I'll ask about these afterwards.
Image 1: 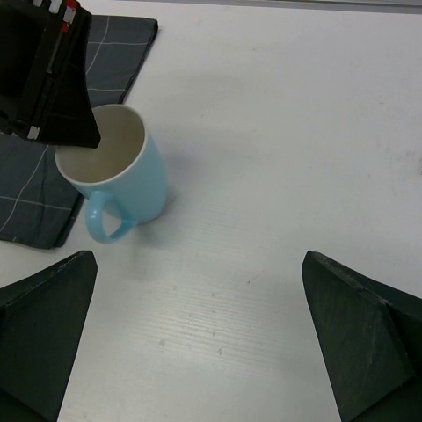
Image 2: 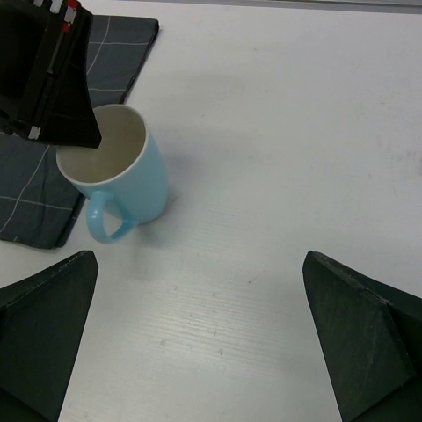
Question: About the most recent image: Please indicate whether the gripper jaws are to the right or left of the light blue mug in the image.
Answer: right

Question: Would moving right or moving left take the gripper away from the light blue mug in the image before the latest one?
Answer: right

